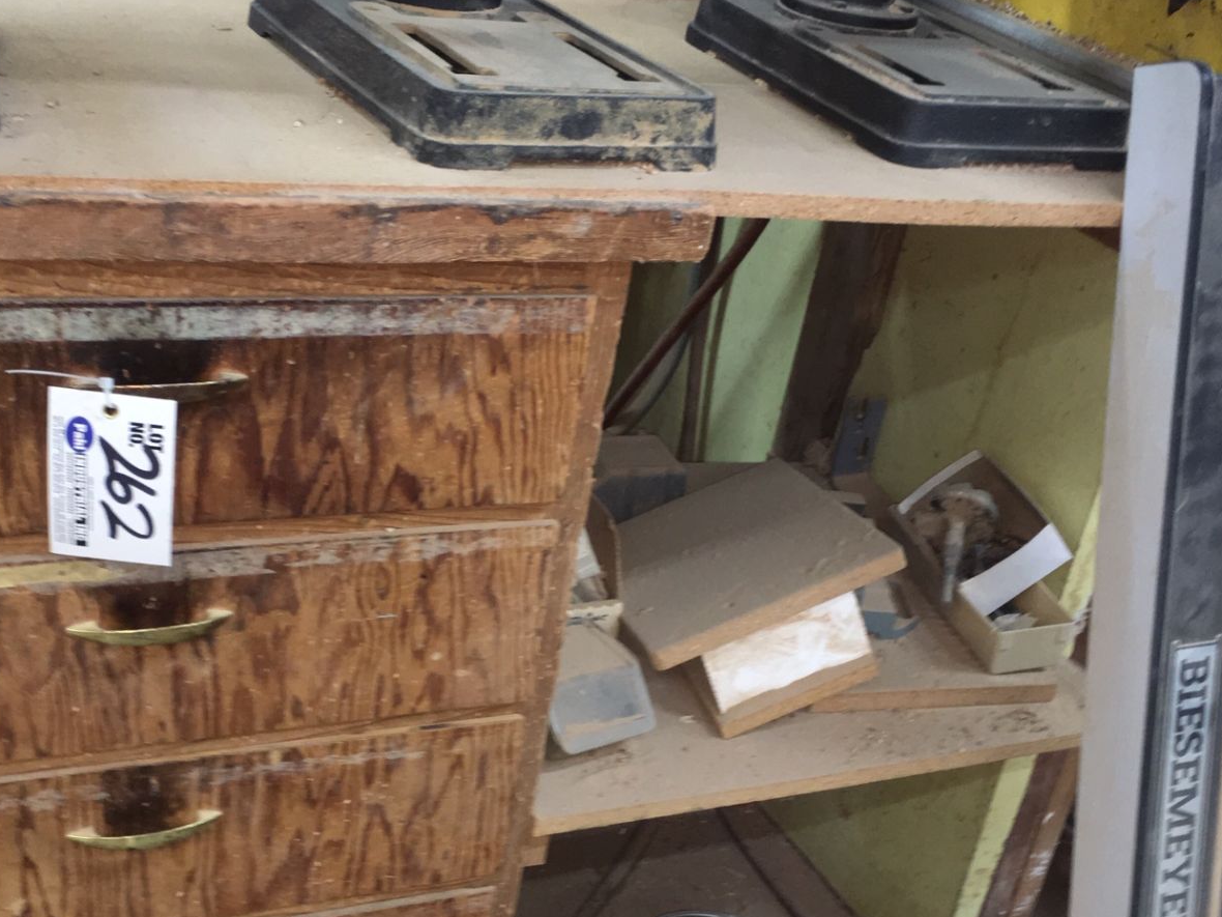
<question>Quick check: how far is the box of hardware @ (987, 563) from the spot at (988, 135) (feet)? Tell me briefly.</question>
<answer>1.6 ft</answer>
<question>Estimate how far from the lens the box of hardware @ (987, 563) is. (in feet) Tell me briefly.</question>
<answer>Around 6.2 ft.</answer>
<question>Is the plywood scrap @ (742, 561) nearer than 4 ft to the camera or not? Reply YES or NO.</question>
<answer>NO.</answer>
<question>What's the camera depth reading for the spot at (861, 132) (feet)? Tell me briefly.</question>
<answer>That's 5.0 ft.</answer>
<question>Estimate the distance that separates the spot at (131, 449) and the plywood scrap @ (742, 561). (in feet) Tell me briefly.</question>
<answer>It comes to 2.1 ft.</answer>
